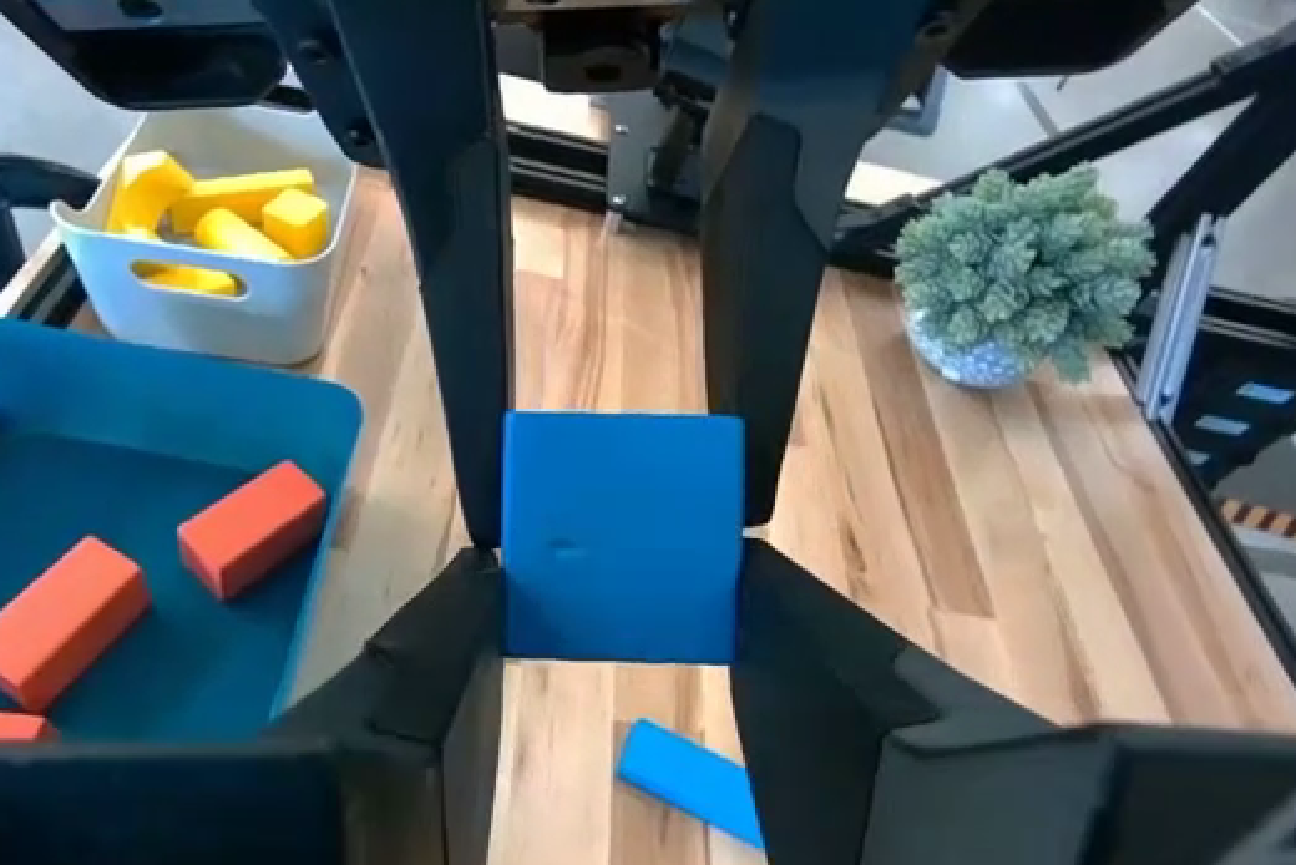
| estimated width of the blue block near [621, 479] | 28 mm |
| the blue block near [621, 479] z-depth | 97 mm |
| the yellow block near [240, 193] camera depth | 493 mm |
